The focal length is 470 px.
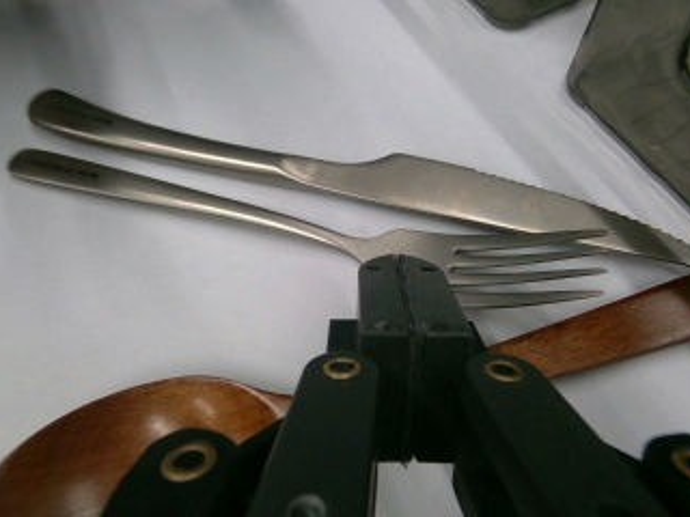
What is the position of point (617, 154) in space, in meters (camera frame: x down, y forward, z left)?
(-0.034, 0.152, -0.089)

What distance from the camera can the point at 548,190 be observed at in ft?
0.47

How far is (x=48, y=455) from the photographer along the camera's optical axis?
108 millimetres

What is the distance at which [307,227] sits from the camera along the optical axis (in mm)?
145

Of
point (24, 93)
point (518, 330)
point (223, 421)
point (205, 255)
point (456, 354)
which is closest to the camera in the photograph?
point (456, 354)

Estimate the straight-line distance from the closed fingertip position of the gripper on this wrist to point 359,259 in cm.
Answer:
3.0

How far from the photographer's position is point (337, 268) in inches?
5.57

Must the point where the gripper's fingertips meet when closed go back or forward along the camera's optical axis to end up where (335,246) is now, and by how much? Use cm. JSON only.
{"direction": "forward", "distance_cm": 3.2}

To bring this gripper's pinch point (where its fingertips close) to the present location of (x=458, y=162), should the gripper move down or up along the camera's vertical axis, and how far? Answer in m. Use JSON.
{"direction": "up", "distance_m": 0.039}

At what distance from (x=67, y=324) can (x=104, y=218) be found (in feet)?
0.12

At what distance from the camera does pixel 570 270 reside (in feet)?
0.44

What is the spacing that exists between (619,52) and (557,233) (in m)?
0.06

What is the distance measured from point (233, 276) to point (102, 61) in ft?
0.40

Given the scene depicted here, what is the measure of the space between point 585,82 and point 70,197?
7.09 inches

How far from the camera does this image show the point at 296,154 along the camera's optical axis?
0.16 meters

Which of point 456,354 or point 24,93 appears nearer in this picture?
point 456,354

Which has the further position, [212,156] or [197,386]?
[212,156]

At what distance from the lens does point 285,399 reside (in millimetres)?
99

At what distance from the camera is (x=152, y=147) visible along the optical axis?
164 millimetres

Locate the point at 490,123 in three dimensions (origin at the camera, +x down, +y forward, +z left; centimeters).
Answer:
(-4.7, 16.2, -5.1)

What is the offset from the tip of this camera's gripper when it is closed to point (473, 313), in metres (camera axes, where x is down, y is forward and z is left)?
(0.009, 0.018, -0.026)

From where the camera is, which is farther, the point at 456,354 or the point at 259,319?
the point at 259,319

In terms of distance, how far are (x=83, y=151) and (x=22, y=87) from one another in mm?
52

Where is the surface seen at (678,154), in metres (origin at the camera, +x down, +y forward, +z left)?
(-0.030, 0.134, -0.097)

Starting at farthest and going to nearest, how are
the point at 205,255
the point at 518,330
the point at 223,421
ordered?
the point at 205,255 > the point at 518,330 > the point at 223,421

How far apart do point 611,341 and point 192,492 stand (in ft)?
0.35

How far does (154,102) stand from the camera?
181 mm
